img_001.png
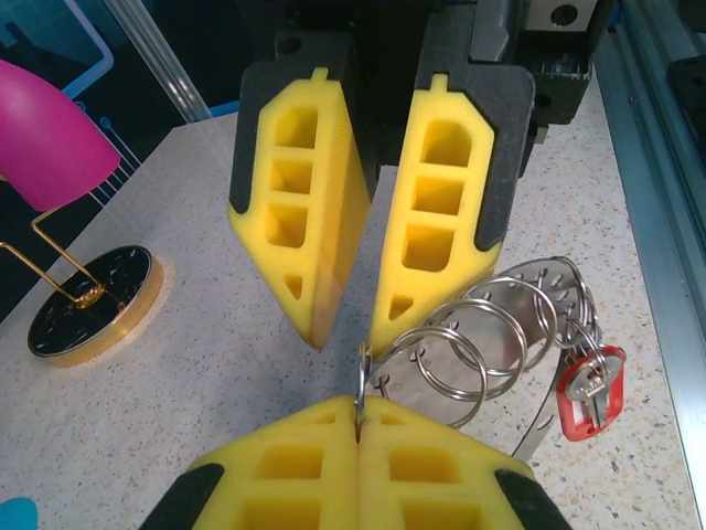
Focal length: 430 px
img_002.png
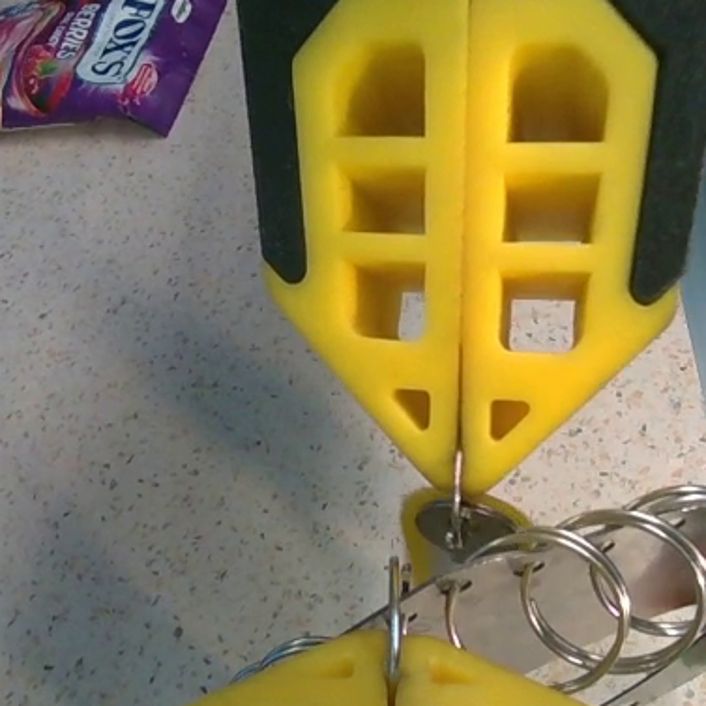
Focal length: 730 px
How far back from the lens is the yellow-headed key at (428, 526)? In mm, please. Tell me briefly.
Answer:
The depth is 113 mm.
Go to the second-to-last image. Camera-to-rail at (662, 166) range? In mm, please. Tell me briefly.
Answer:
About 343 mm from the camera.
